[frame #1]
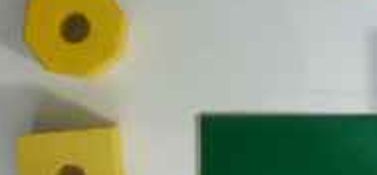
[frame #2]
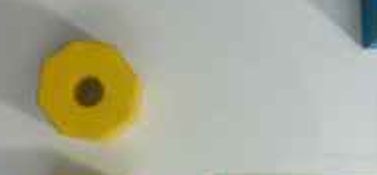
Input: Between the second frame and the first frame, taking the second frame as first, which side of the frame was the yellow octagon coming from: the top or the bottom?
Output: the bottom
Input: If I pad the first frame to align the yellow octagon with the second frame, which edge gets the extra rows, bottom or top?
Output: top
